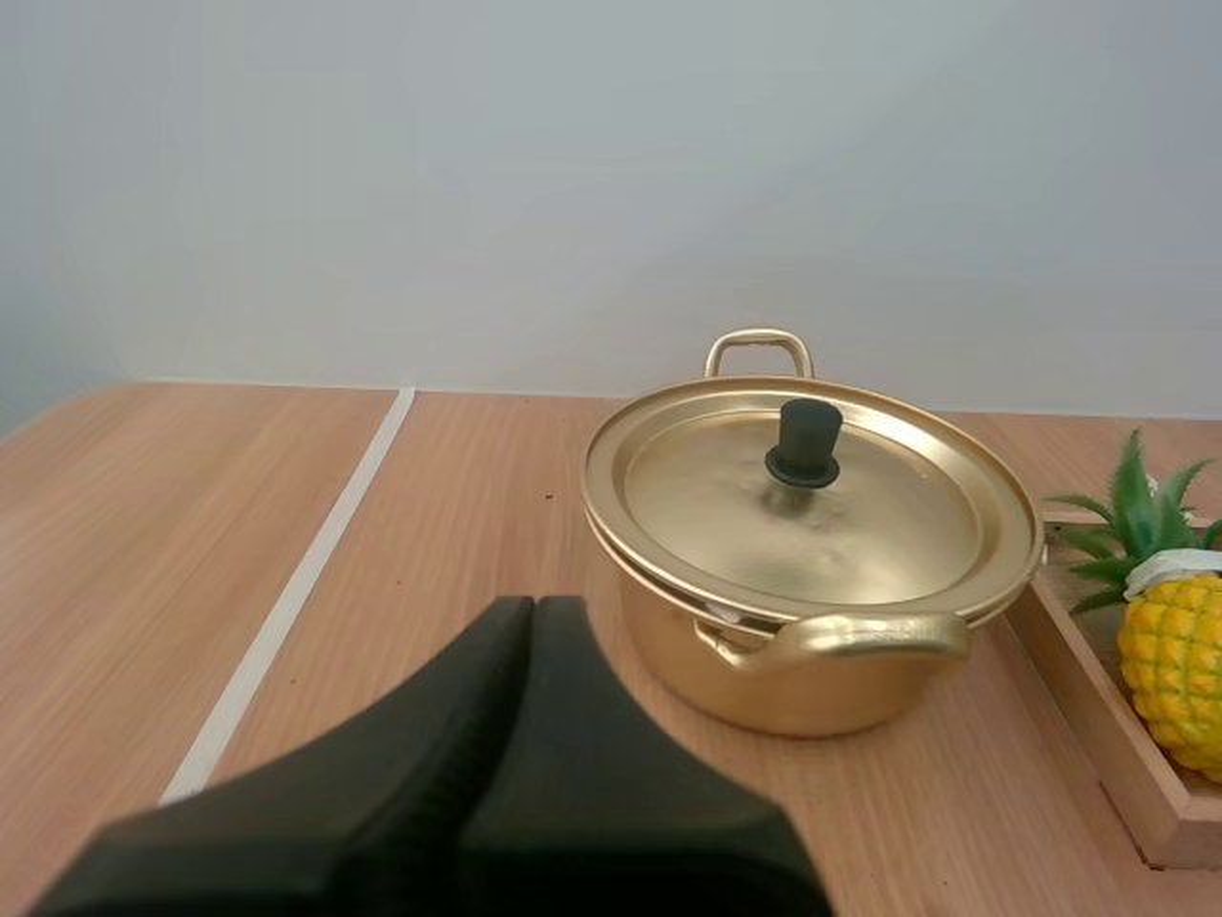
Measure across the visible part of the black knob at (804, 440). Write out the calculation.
Physical size: about 3.3 cm
Edges: (799, 488), (809, 401)
Size in the image = sqrt((809 - 799)^2 + (488 - 401)^2) = 88 px
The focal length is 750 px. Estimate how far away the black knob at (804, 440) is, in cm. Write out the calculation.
Distance from the camera = focal length * physical size / size in the image = 750 * 3.3 / 88 = 28.1 cm
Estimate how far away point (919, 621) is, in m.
0.20
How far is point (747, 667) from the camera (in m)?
0.23
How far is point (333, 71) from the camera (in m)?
0.40
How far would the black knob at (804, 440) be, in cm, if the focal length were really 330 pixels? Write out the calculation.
Distance from the camera = focal length * physical size / size in the image = 330 * 3.3 / 88 = 12.4 cm
